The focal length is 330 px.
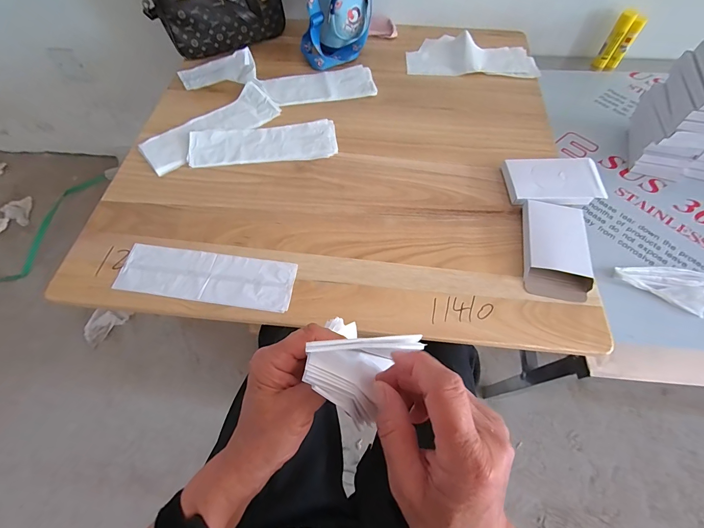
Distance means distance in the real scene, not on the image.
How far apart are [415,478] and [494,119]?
64.9cm

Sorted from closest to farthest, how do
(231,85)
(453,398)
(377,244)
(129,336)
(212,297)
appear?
(453,398), (212,297), (377,244), (231,85), (129,336)

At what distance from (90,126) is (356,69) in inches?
39.22

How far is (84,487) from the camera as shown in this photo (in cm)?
77.9

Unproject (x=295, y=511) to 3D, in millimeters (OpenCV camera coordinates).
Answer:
(-56, 242, 322)

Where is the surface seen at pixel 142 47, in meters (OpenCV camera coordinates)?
(-0.650, -0.671, 1.030)

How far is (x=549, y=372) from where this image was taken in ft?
1.97

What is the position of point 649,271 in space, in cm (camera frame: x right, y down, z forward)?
(48.5, 1.3, 53.7)

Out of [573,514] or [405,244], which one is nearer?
[405,244]

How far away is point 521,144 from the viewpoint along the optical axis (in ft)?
1.98

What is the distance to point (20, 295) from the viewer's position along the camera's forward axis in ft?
3.53

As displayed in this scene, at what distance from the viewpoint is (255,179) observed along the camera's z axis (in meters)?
0.55

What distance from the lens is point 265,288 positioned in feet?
1.51

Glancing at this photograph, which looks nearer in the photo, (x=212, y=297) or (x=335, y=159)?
(x=212, y=297)

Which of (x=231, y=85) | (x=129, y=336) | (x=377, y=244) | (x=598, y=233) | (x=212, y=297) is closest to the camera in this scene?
(x=212, y=297)

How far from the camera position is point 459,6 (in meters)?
0.76

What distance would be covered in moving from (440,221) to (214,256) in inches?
13.75

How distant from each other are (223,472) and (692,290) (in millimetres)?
691

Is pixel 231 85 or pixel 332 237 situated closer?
pixel 332 237

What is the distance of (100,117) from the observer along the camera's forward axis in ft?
3.63

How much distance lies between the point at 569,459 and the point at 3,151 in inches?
80.15

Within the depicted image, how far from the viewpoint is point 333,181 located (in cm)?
55.8

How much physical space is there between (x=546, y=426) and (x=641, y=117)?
0.74 m
